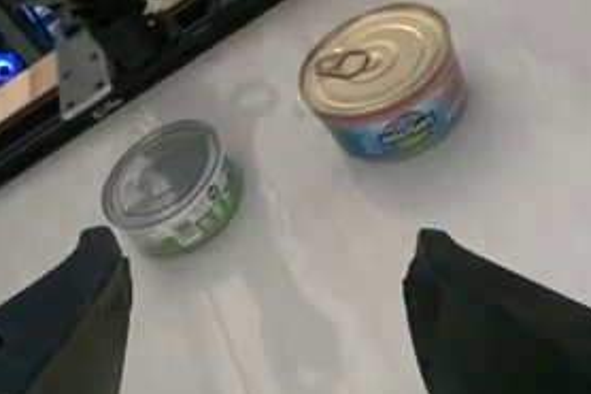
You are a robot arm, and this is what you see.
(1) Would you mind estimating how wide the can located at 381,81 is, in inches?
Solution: around 3.1 inches
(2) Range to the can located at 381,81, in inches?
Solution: around 14.3 inches
